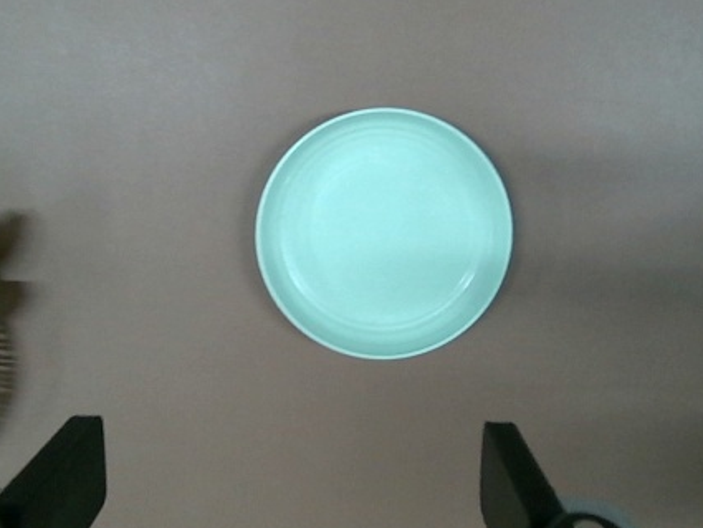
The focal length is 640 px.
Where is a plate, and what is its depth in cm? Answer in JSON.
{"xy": [386, 217], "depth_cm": 51.8}
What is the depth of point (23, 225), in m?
0.529
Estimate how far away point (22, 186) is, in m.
0.524
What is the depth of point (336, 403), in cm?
55.0
